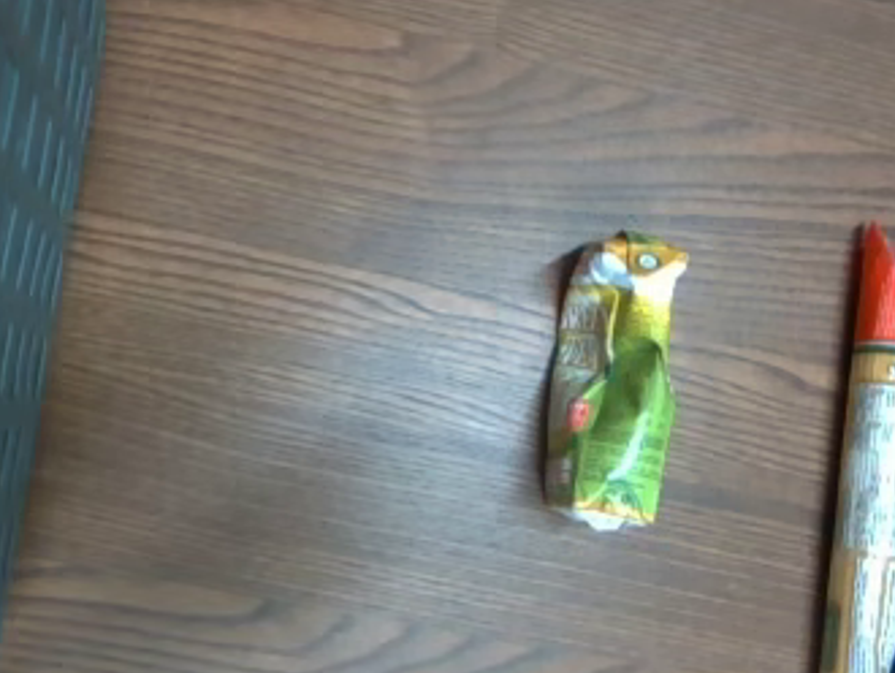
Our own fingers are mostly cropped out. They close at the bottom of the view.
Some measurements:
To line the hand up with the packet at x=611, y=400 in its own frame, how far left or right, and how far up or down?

It's 87 mm to the right and 120 mm down in the gripper's frame.

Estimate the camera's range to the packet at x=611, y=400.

Depth: 393 mm.

